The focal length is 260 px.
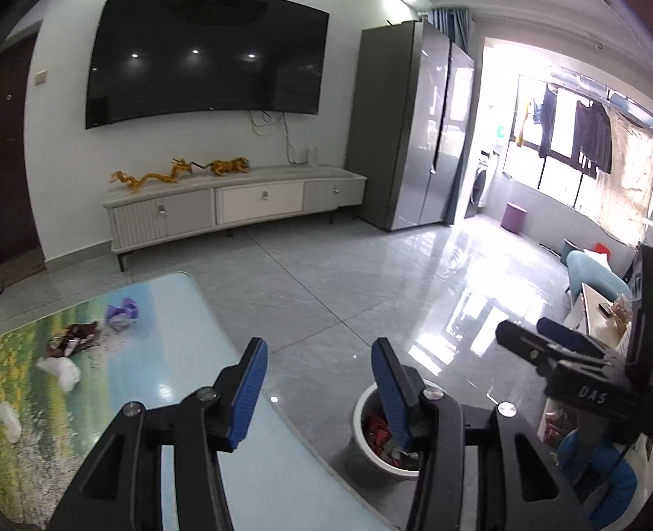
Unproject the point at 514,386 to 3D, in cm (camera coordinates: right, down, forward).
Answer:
(82.6, 51.4, 83.5)

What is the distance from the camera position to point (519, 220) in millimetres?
2871

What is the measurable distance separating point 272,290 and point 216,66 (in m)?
1.37

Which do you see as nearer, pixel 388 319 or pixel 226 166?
pixel 388 319

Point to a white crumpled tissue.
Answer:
[61, 372]

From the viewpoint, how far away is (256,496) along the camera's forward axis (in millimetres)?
171

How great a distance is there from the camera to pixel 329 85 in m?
1.72

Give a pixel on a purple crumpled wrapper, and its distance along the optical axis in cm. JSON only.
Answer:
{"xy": [122, 314], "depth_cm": 30.1}

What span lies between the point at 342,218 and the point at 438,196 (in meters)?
0.93

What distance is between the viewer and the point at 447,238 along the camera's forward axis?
7.256 ft

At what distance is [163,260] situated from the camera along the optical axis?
1.31m

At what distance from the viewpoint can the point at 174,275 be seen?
44.8cm

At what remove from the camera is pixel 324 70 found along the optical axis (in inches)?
63.89

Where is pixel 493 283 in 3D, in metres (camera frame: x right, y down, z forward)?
(1.208, 0.117, 1.616)

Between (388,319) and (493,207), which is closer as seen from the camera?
(388,319)

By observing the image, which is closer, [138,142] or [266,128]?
[138,142]

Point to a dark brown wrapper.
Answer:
[72,334]

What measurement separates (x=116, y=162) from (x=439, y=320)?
77.88 inches

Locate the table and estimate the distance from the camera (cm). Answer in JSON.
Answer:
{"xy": [187, 312], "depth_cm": 37.6}

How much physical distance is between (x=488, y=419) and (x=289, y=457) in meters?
0.23

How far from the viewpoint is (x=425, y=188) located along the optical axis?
6.693 ft
